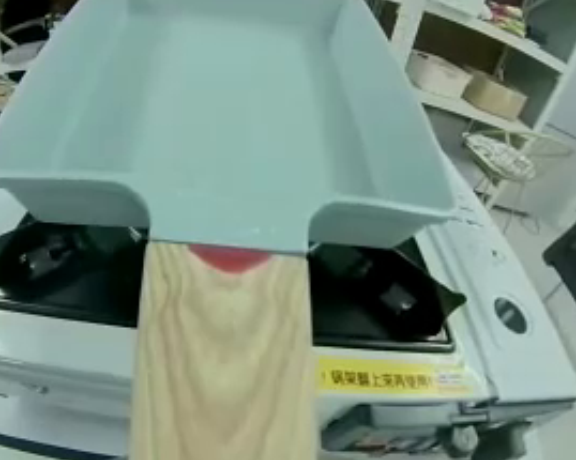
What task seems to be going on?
Holding a pale blue pan over a stove
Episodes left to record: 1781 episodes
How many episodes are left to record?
There are 1781 episodes left to record.
What is the depth value of the surface at (499, 416)? I need it in millimeters. Return JSON.
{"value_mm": 125}
Which has more distance from the camera: the stove at pixel (482, 274) or the surface at (446, 437)? Return JSON.
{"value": "stove at pixel (482, 274)"}
At what distance from the camera does the surface at (491, 255) appear? I need it in millimeters. Return JSON.
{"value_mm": 196}
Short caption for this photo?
Pale blue tray-like object above a stove
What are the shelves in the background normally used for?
Storing things
